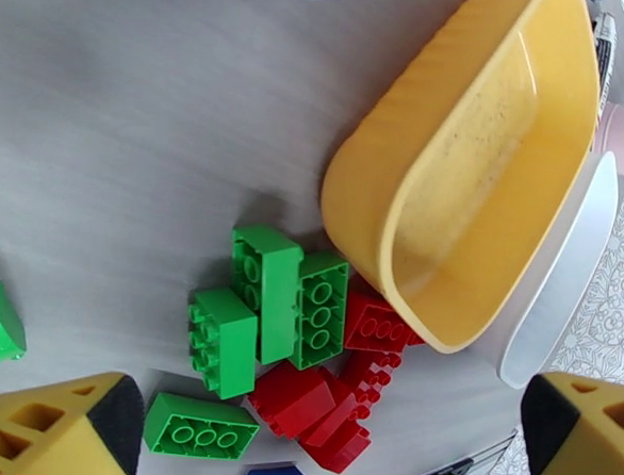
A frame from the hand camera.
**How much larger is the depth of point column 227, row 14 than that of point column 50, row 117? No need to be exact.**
roughly 1 inch

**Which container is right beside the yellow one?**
A white container

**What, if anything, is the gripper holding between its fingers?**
Nothing

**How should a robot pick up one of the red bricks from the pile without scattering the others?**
Grip a brick at the edge of the pile by its opposite flat sides and lift it slowly straight up.

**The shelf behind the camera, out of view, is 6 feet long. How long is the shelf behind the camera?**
The shelf behind the camera is 6 feet long.

